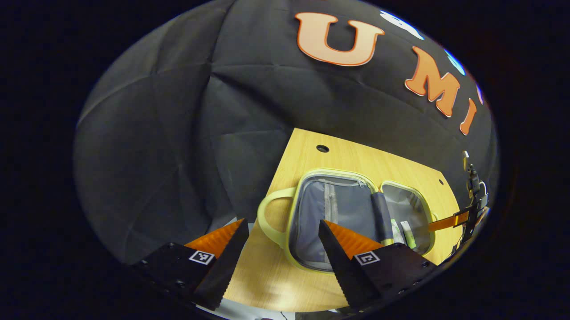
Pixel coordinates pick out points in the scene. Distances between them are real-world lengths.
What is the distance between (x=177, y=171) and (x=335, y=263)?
0.726 metres

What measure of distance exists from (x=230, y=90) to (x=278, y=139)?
0.364 meters

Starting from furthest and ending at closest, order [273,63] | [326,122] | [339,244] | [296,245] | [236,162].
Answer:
1. [236,162]
2. [326,122]
3. [273,63]
4. [296,245]
5. [339,244]

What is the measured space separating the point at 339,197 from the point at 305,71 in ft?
1.661

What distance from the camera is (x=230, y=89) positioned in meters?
0.521

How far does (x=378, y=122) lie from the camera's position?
0.504 m

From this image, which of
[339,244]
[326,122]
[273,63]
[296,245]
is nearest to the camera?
[339,244]

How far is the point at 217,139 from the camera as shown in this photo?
67.7 centimetres

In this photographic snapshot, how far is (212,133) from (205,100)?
196mm

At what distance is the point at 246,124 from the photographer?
658mm

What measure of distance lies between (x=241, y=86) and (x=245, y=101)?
0.084 metres

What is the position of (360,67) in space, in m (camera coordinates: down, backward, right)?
(-0.390, -0.344, 0.276)

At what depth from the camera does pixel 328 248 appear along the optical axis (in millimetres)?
101

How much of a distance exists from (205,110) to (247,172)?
462mm

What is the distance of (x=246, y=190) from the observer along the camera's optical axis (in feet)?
2.918

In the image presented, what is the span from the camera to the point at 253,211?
1.019m

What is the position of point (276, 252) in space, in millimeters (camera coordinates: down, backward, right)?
(208, -236, -15)

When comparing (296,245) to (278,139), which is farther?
(278,139)

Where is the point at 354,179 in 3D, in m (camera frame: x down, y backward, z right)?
(0.056, -0.373, 0.203)

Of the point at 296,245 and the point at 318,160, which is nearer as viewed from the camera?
the point at 296,245

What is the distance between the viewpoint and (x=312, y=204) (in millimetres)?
316

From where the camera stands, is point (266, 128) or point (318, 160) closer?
point (318, 160)

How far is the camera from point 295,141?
0.595 meters
